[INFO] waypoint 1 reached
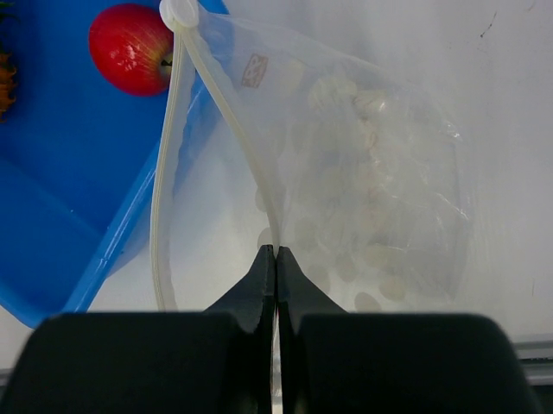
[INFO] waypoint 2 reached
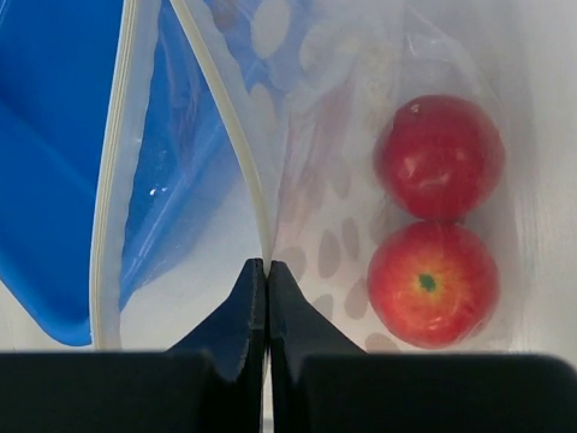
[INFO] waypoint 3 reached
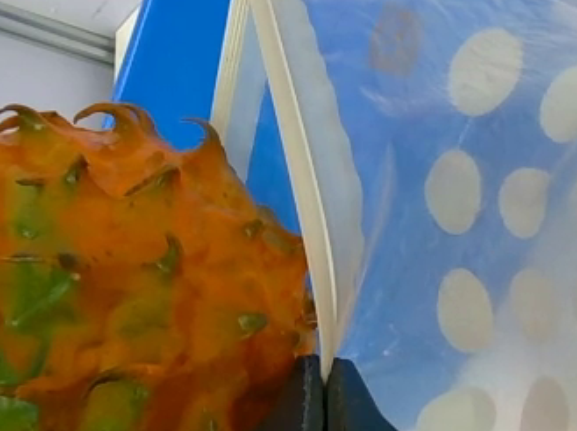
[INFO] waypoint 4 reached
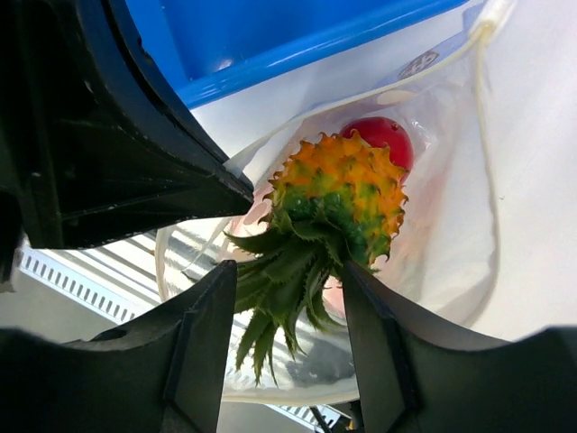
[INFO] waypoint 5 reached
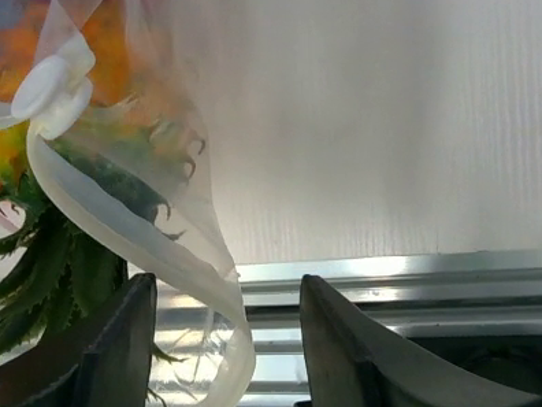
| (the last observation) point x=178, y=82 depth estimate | 12.8 in. |
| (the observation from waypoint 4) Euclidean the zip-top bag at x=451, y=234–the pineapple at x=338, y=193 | 8.6 in. |
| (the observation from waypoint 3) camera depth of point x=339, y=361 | 5.4 in. |
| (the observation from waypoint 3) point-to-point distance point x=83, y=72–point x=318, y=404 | 37.8 in. |
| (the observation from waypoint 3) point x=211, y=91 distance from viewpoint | 24.7 in. |
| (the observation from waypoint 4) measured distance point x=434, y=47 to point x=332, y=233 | 9.9 in. |
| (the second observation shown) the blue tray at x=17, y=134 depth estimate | 18.3 in. |
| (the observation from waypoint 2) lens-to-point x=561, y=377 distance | 1.4 in. |
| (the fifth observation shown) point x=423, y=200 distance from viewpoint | 12.6 in. |
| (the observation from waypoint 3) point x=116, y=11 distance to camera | 38.2 in. |
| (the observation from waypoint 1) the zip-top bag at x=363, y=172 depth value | 13.5 in. |
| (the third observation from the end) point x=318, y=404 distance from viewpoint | 4.4 in. |
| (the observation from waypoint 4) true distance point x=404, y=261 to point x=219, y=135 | 9.8 in. |
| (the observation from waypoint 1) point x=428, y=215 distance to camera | 13.2 in. |
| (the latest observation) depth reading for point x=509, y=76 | 11.7 in. |
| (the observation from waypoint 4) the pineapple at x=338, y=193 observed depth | 8.6 in. |
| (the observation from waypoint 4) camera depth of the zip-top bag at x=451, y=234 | 15.0 in. |
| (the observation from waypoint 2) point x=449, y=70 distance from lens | 12.9 in. |
